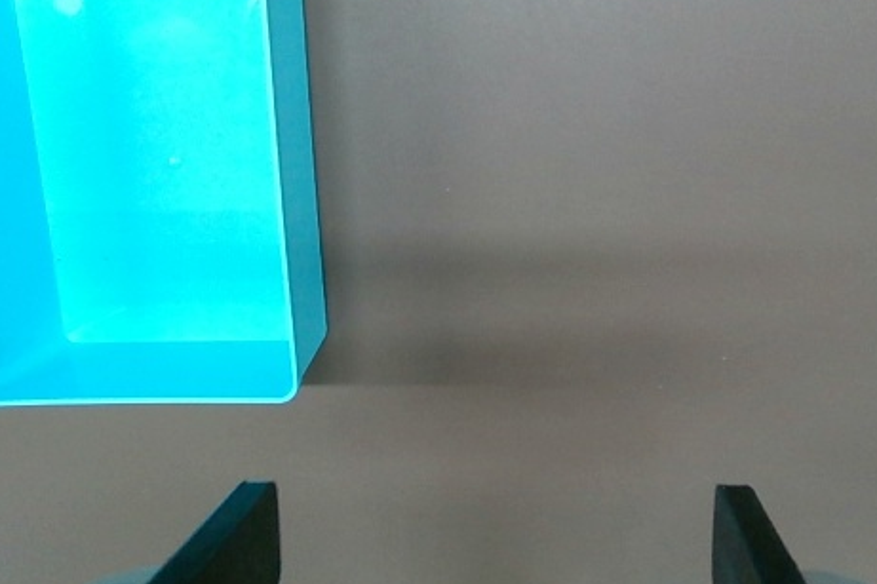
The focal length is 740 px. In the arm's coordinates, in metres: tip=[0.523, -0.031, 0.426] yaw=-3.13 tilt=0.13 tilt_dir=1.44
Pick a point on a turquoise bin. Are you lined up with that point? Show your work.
Turquoise bin: at (305, 177)
Going straight down, the gripper lands at: (543, 184)
Gap right in the image ~ -0.180 m
Gap up in the image ~ 0.013 m
Image right, in the arm's axes = (cos(yaw), sin(yaw)) = (cos(-3.13), sin(-3.13)) = (-1.000, -0.012)
Image up, in the arm's axes = (-sin(yaw), cos(yaw)) = (0.012, -1.000)
Move = gap right * image right + gap up * image up = -0.180 * (-1.000, -0.012) + 0.013 * (0.012, -1.000) = (0.180, -0.011) m
New position = tip + move = (0.523, -0.031) + (0.180, -0.011) = (0.703, -0.042) m
Length of the move = sqrt(0.180**2 + (-0.011)**2) = 0.180 m
Lined up (within 0.02 m)? 0.180 >= 0.02, so no
